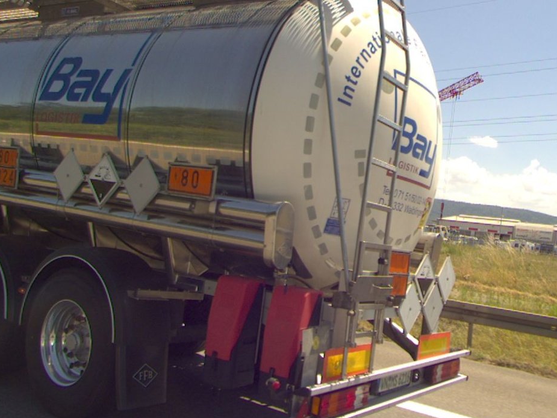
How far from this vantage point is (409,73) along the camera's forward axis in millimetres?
3171

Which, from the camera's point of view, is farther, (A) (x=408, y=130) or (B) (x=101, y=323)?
(B) (x=101, y=323)

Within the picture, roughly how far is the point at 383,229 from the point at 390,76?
0.80 metres

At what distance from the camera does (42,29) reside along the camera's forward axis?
6.72 m

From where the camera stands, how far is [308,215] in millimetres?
3246

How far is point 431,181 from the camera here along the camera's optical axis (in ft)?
11.1

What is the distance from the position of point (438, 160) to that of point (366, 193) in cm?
44

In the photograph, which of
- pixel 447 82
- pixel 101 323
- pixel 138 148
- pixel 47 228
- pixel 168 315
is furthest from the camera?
pixel 47 228

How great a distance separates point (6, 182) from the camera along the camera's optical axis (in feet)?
16.8

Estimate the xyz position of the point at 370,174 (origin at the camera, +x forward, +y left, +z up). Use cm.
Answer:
(325, -52, 18)

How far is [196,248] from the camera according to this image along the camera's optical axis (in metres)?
4.45

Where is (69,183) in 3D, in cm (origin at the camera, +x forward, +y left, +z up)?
(469, 152, 18)

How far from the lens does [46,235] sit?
636 centimetres

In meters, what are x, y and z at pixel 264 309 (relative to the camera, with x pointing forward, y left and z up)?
(3.95, 0.08, -0.64)

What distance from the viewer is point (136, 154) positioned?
440 centimetres

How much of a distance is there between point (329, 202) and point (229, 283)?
1.96 metres

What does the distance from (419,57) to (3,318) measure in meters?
3.80

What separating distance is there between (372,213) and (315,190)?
34cm

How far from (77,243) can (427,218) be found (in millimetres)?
3140

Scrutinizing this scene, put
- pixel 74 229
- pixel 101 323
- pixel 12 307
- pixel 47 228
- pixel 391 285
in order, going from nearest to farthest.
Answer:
1. pixel 391 285
2. pixel 101 323
3. pixel 12 307
4. pixel 74 229
5. pixel 47 228

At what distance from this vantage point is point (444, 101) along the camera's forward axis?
309 cm

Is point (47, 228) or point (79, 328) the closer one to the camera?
point (79, 328)

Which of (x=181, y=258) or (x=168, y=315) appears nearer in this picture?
(x=168, y=315)
